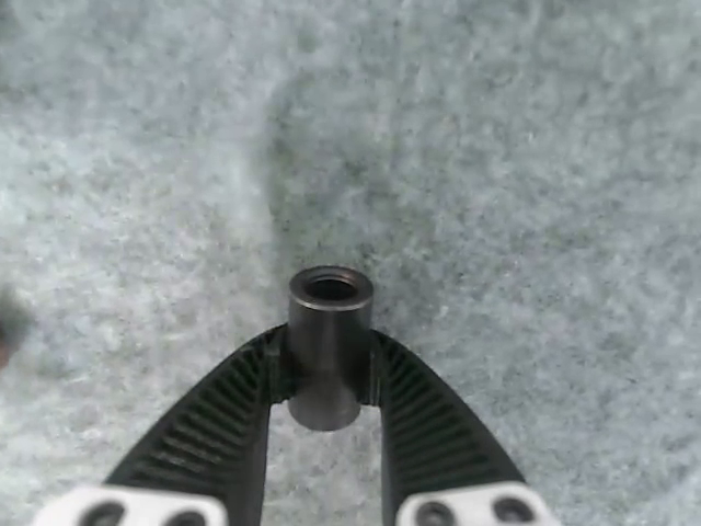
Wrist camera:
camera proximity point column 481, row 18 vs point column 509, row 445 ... point column 481, row 18
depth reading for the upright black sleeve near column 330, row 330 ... 106 millimeters
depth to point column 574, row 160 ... 118 millimeters
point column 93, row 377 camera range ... 138 millimeters
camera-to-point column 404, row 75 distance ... 113 millimeters
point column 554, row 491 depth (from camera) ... 144 millimeters
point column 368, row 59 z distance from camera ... 112 millimeters
